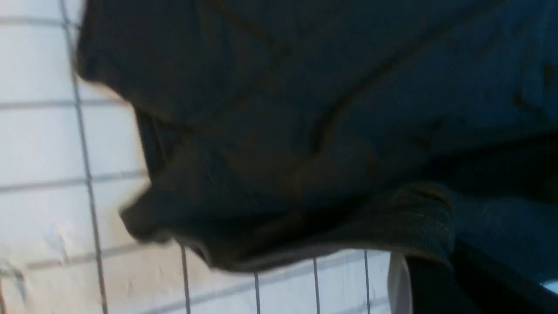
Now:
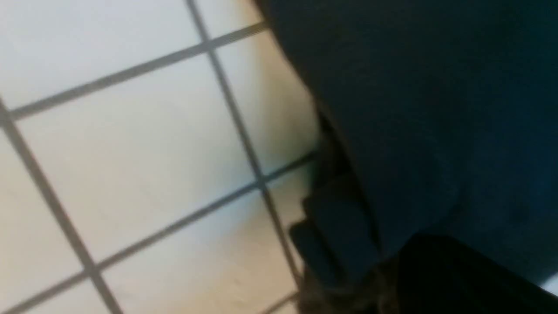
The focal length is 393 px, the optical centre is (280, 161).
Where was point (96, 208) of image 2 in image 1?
out of view
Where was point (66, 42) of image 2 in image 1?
out of view
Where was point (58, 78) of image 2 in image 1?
out of view
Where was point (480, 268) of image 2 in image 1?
on the gripper
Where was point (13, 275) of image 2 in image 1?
out of view
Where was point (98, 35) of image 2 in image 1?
out of view
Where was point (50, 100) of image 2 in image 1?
out of view
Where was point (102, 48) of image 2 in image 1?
out of view
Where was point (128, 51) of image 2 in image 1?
out of view
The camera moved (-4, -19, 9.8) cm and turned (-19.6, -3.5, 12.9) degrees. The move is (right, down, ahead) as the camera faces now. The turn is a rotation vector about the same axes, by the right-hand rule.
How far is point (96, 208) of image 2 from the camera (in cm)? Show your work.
Match in image 1: out of view, so can't triangulate
Estimated depth ≈ 8.9 cm
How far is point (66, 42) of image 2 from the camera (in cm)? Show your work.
Match in image 1: out of view, so can't triangulate
Estimated depth ≈ 8.3 cm
